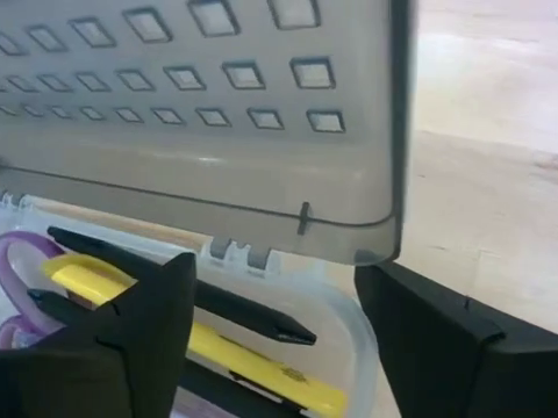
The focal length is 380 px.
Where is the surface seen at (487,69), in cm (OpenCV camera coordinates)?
(8.9, -6.0, 16.8)

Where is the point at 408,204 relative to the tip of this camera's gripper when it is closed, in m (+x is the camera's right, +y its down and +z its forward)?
(0.054, -0.020, 0.059)

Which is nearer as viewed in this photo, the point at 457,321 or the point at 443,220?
the point at 457,321

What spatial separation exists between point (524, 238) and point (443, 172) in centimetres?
4.1

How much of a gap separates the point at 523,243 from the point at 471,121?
0.178 ft

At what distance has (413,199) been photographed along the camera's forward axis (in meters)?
0.169

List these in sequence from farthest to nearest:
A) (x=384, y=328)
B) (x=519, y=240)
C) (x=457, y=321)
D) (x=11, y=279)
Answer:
(x=11, y=279) → (x=519, y=240) → (x=384, y=328) → (x=457, y=321)

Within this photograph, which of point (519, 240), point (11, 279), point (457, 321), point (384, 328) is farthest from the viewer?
point (11, 279)

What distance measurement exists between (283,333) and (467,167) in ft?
0.343

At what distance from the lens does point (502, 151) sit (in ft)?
0.537

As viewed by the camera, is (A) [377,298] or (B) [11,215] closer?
(A) [377,298]

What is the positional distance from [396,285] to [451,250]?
91mm

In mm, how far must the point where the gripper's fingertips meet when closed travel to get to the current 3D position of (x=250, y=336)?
76

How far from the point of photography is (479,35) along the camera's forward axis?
0.170 meters

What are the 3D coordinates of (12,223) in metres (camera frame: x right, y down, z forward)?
(-0.149, 0.008, 0.199)

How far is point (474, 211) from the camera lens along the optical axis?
16.4cm

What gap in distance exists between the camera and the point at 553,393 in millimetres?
50

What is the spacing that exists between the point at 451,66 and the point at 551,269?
9.3cm

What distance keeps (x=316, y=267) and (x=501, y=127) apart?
3.83 inches

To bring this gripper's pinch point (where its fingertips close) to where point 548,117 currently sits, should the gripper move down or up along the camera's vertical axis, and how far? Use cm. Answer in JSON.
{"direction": "up", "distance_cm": 5.6}

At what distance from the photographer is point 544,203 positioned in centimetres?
15.9

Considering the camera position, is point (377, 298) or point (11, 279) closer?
point (377, 298)

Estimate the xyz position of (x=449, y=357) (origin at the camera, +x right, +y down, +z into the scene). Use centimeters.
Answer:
(3.0, 2.6, 6.9)

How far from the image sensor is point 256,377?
0.149 meters

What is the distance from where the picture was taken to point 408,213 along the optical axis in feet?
0.552

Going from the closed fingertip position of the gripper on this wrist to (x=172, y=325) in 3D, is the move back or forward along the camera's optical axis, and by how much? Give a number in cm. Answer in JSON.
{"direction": "back", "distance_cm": 2.9}

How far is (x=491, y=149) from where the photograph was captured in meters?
0.165
